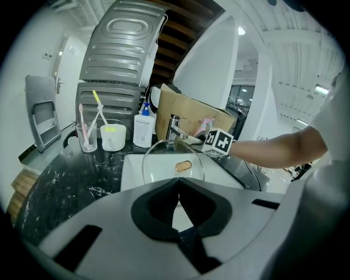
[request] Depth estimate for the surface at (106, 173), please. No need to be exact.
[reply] 19 centimetres
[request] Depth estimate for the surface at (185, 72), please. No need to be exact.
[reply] 154 centimetres
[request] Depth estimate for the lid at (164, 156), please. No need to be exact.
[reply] 39 centimetres
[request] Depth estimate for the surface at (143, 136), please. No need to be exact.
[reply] 35 centimetres
